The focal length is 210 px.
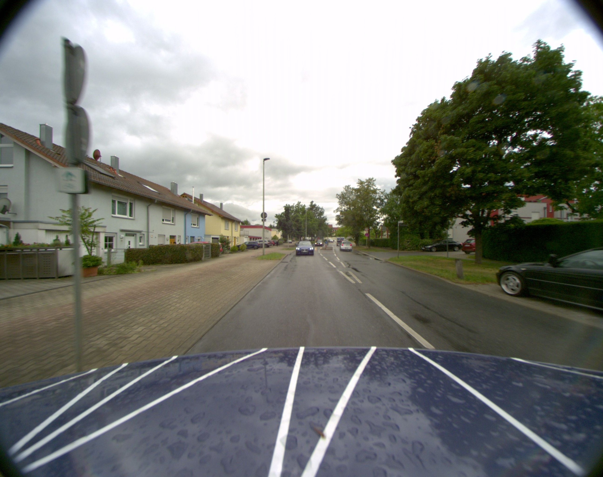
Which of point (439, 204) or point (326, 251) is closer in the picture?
point (439, 204)

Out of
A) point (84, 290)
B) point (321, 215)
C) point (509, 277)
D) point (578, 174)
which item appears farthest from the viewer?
point (321, 215)

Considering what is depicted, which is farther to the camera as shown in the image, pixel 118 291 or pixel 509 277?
pixel 118 291

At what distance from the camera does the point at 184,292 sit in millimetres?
6509

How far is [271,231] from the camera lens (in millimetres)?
77158

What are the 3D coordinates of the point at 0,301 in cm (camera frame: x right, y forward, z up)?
(-788, 552, -159)

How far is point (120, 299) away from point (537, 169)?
15955mm

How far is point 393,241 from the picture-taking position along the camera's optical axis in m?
31.3

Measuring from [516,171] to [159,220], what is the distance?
946 inches

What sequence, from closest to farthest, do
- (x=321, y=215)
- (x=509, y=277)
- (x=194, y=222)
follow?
(x=509, y=277) → (x=194, y=222) → (x=321, y=215)

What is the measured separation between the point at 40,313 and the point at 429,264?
612 inches

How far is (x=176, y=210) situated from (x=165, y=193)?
3.78 m

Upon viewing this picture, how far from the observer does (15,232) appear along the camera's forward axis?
9568 mm

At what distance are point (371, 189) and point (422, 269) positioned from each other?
24.0m

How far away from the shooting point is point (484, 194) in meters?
11.0

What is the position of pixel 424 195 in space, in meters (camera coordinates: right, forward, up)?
(6.42, 11.11, 2.40)

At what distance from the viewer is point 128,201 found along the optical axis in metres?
15.7

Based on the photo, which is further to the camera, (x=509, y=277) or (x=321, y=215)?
(x=321, y=215)

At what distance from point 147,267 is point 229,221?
2476 cm

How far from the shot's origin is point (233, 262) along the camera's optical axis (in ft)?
47.7

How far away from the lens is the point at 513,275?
5588 mm

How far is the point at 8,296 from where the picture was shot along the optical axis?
6135 millimetres

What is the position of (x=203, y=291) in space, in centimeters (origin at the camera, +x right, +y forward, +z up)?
(-318, 681, -161)
